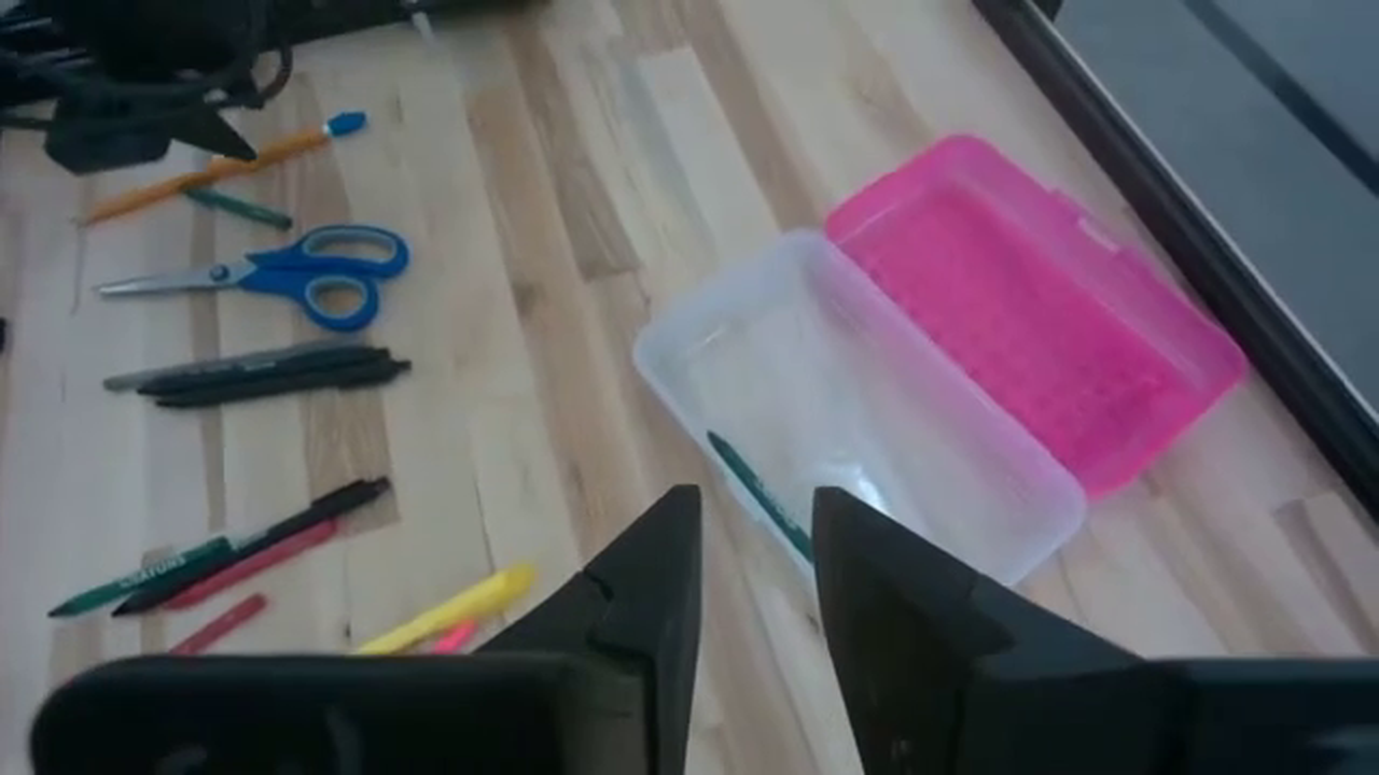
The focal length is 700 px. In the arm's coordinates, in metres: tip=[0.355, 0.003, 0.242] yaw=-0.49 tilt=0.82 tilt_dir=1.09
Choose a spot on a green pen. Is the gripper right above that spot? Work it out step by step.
Green pen: pixel (735, 466)
Going straight down, the gripper lands at: (715, 665)
Error right in the image ≈ 0.012 m
Error up in the image ≈ 0.101 m
Image right, in the arm's axes = (cos(yaw), sin(yaw)) = (cos(-0.49), sin(-0.49)) = (0.882, -0.471)
Image up, in the arm's axes = (-sin(yaw), cos(yaw)) = (0.471, 0.882)
Move = error right × image right + error up × image up = 0.012 × (0.882, -0.471) + 0.101 × (0.471, 0.882) = (0.058, 0.083) m
New position = tip + move = (0.355, 0.003) + (0.058, 0.083) = (0.413, 0.086) m
Length of the move = √(0.058² + 0.083²) = 0.101 m
Lined up (within 0.02 m)? 0.101 ≥ 0.02, so no
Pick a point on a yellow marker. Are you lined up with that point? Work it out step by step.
Yellow marker: pixel (490, 595)
Going straight down, the gripper lands at: (715, 665)
Error right in the image ≈ -0.112 m
Error up in the image ≈ 0.032 m
Image right, in the arm's axes = (cos(yaw), sin(yaw)) = (cos(-0.49), sin(-0.49)) = (0.882, -0.471)
Image up, in the arm's axes = (-sin(yaw), cos(yaw)) = (0.471, 0.882)
Move = error right × image right + error up × image up = -0.112 × (0.882, -0.471) + 0.032 × (0.471, 0.882) = (-0.084, 0.081) m
New position = tip + move = (0.355, 0.003) + (-0.084, 0.081) = (0.271, 0.084) m
Length of the move = √((-0.084)² + 0.081²) = 0.117 m
Lined up (within 0.02 m)? 0.117 ≥ 0.02, so no
